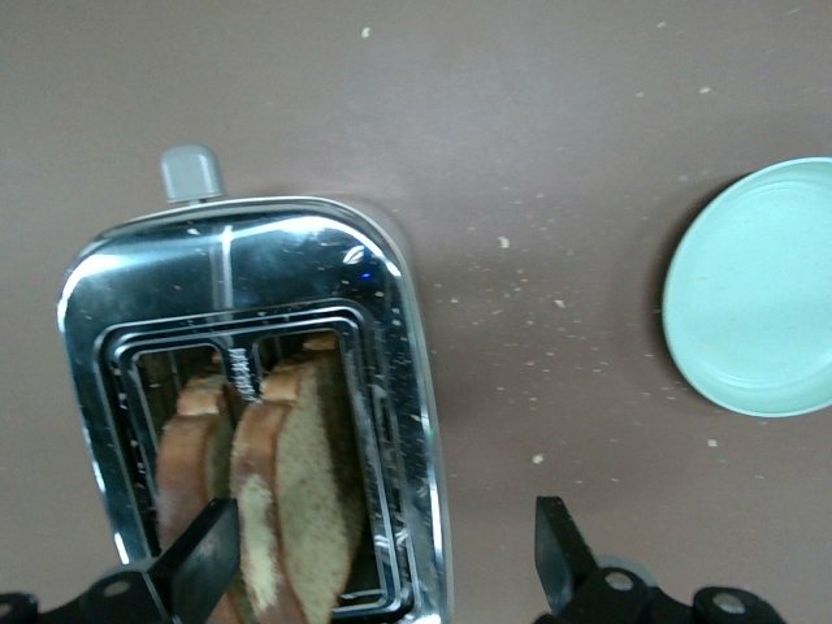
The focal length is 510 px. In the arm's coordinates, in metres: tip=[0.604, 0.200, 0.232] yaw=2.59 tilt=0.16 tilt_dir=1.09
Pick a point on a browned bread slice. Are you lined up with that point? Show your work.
Browned bread slice: at (295, 471)
Going straight down, the gripper lands at: (394, 428)
Gap right in the picture ≈ -0.039 m
Gap up in the picture ≈ -0.009 m
Picture right, in the arm's axes = (cos(yaw), sin(yaw)) = (cos(2.59), sin(2.59)) = (-0.852, 0.524)
Picture up, in the arm's axes = (-sin(yaw), cos(yaw)) = (-0.524, -0.852)
Move = gap right × picture right + gap up × picture up = -0.039 × (-0.852, 0.524) + (-0.009) × (-0.524, -0.852) = (0.038, -0.013) m
Target = tip + move = (0.604, 0.200) + (0.038, -0.013) = (0.642, 0.187) m
Distance to move = √(0.038² + (-0.013)²) = 0.040 m
Lined up (within 0.02 m)? 0.040 ≥ 0.02, so no
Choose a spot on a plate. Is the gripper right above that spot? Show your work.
Plate: at (746, 306)
Going straight down, the gripper lands at: (394, 428)
Gap right in the picture ≈ 0.272 m
Gap up in the picture ≈ 0.006 m
Picture right, in the arm's axes = (cos(yaw), sin(yaw)) = (cos(2.59), sin(2.59)) = (-0.852, 0.524)
Picture up, in the arm's axes = (-sin(yaw), cos(yaw)) = (-0.524, -0.852)
Move = gap right × picture right + gap up × picture up = 0.272 × (-0.852, 0.524) + 0.006 × (-0.524, -0.852) = (-0.235, 0.137) m
Target = tip + move = (0.604, 0.200) + (-0.235, 0.137) = (0.369, 0.337) m
Distance to move = √((-0.235)² + 0.137²) = 0.272 m
Lined up (within 0.02 m)? 0.272 ≥ 0.02, so no
